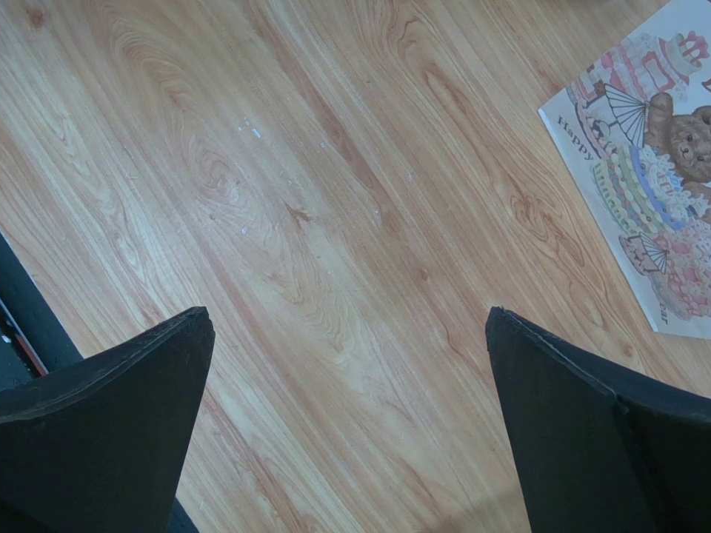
the point at (672, 495) z-depth (mm) = 64
camera depth of the point at (635, 324) (mm) = 399
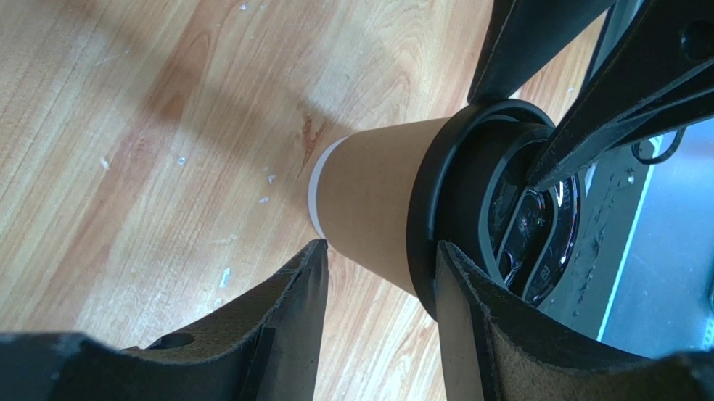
the point at (485, 114) z-depth (mm) = 155
camera depth of the point at (633, 186) (mm) = 439
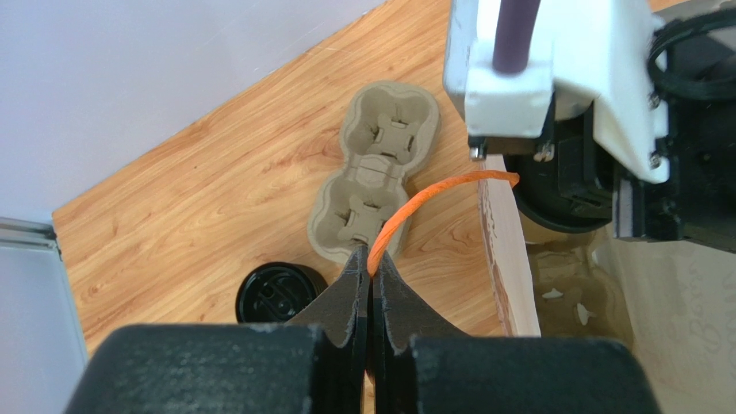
the point at (253, 46) z-depth (mm) = 488
camera depth of the point at (427, 249) (mm) = 444
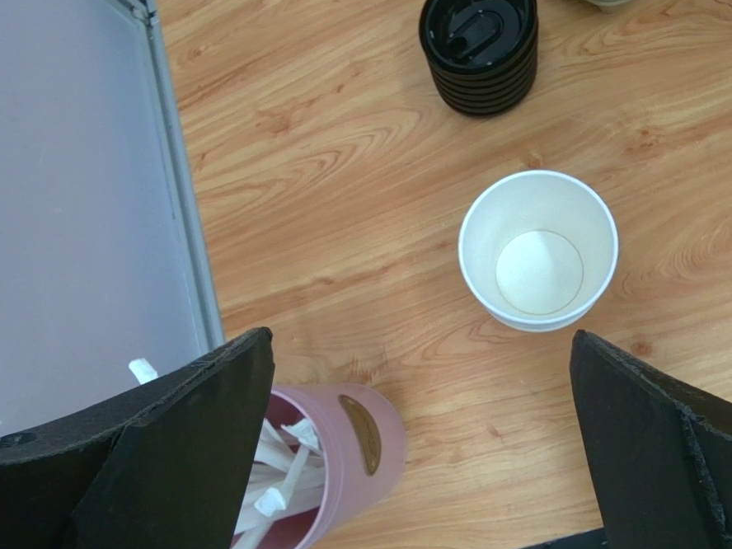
the point at (709, 258) z-depth (mm) = 387
camera depth of the point at (39, 95) (mm) = 509
